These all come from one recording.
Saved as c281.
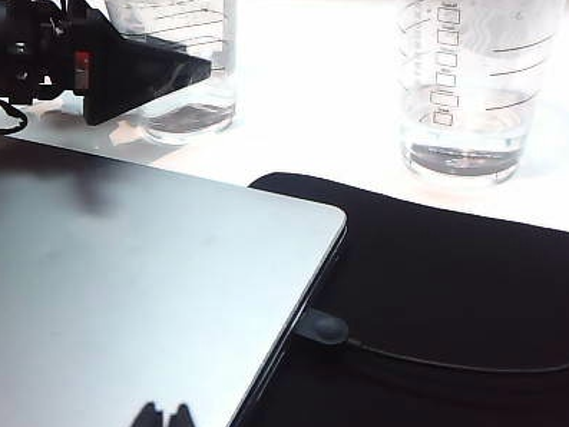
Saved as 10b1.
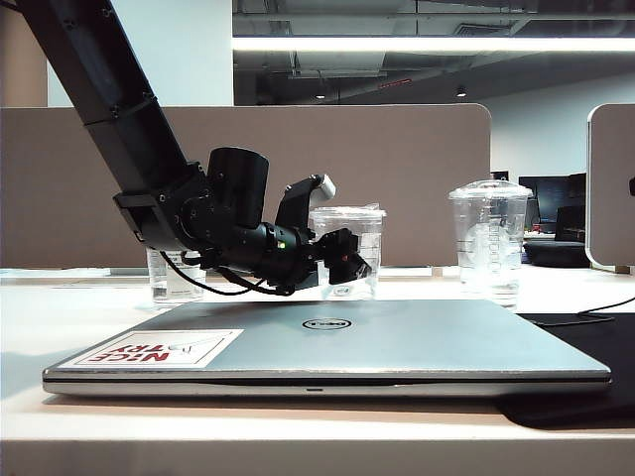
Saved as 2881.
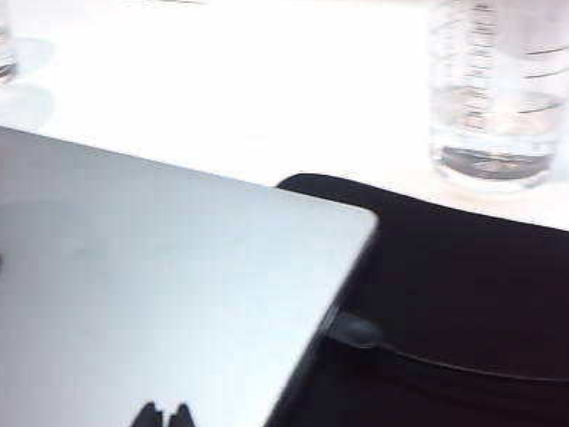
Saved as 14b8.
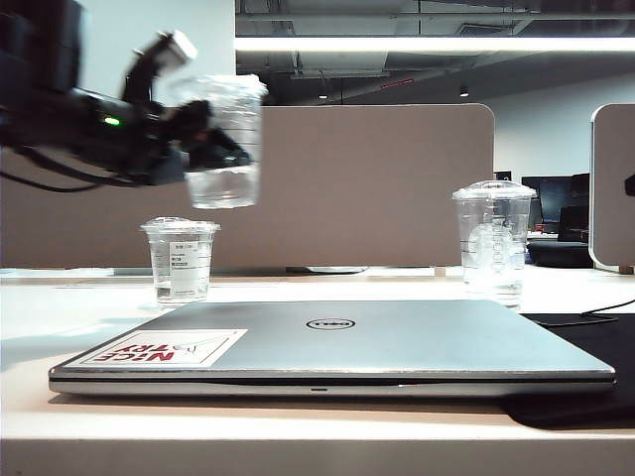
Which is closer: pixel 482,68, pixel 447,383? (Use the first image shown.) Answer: Pixel 447,383.
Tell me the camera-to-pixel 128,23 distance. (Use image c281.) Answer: About 0.363 m.
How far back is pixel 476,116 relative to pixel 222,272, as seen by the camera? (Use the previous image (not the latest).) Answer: About 0.057 m.
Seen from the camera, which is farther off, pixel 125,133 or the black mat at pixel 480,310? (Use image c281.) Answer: Pixel 125,133.
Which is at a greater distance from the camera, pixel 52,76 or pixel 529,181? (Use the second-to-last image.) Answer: Pixel 52,76.
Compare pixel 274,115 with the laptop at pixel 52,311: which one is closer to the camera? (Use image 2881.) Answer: The laptop at pixel 52,311.
